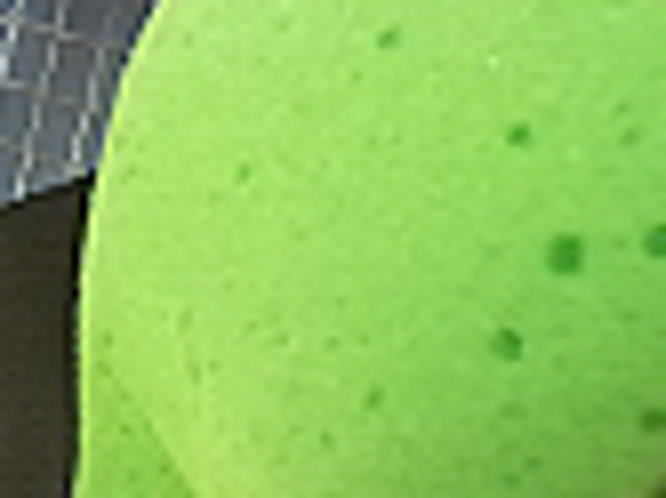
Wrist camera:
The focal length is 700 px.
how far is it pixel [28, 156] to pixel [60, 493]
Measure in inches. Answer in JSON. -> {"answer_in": 15.0}
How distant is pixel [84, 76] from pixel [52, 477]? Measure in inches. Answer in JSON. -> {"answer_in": 14.8}
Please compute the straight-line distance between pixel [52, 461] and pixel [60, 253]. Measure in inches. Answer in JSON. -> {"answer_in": 3.6}
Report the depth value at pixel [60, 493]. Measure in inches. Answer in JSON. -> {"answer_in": 10.9}
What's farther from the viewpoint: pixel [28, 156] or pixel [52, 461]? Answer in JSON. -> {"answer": "pixel [28, 156]"}
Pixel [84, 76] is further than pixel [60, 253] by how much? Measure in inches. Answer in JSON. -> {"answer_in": 10.1}
